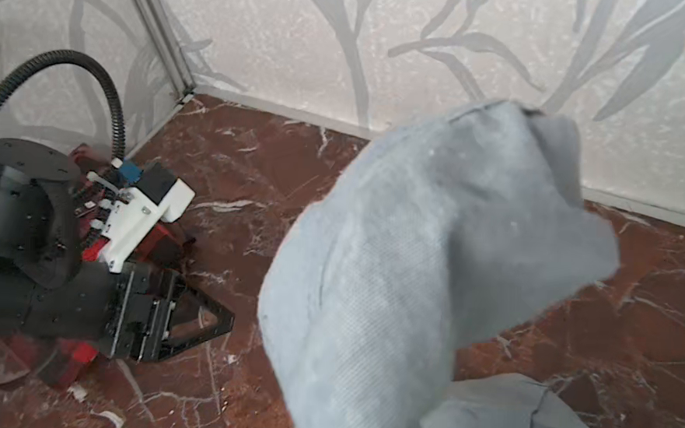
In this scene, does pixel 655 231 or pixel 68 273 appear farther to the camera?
pixel 655 231

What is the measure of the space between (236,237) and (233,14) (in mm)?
343

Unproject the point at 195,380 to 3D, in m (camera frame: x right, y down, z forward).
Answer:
(-0.165, 0.172, 0.615)

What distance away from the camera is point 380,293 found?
9.0 cm

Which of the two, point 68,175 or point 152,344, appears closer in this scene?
point 68,175

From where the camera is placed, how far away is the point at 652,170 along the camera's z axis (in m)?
0.632

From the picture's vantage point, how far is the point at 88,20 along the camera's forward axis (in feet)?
2.704

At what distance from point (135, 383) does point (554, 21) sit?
24.00 inches

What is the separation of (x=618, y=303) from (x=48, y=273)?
0.547 meters

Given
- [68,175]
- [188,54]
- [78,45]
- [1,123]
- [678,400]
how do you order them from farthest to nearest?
[188,54] > [78,45] > [1,123] > [678,400] > [68,175]

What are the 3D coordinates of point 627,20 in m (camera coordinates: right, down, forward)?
(0.296, -0.189, 0.524)

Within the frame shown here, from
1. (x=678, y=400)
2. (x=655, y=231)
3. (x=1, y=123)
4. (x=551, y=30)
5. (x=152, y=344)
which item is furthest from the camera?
(x=1, y=123)

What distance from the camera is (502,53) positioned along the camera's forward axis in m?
0.627

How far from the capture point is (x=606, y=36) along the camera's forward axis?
1.795 feet

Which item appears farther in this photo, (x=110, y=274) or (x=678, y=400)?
(x=678, y=400)

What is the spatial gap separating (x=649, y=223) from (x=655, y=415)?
0.714 ft

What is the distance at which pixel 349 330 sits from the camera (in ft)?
0.288

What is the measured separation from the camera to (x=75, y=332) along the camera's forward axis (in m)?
0.405

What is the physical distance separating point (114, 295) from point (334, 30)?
1.565ft

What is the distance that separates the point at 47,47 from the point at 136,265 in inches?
21.67

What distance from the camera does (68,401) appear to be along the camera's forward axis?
62.9 centimetres

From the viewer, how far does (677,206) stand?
64.7cm

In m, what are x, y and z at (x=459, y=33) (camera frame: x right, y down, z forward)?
(0.146, -0.213, 0.636)
